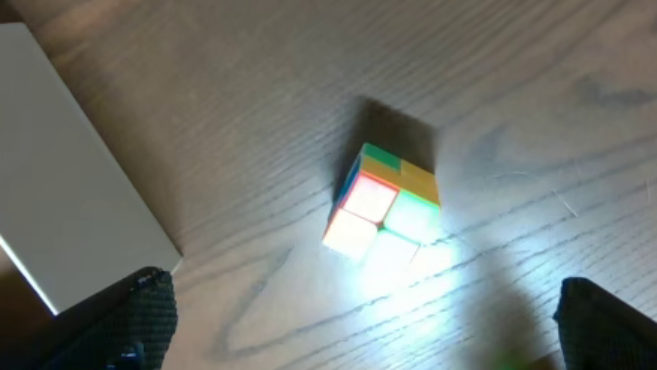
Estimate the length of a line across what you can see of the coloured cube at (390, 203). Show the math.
Actual span: about 5.8 cm
Endpoints: (367, 252), (410, 164)
Span in pixels = sqrt((410 - 367)^2 + (252 - 164)^2) = 98 px
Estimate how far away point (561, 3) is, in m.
0.28
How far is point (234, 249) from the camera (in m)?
0.33
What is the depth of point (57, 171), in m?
0.26
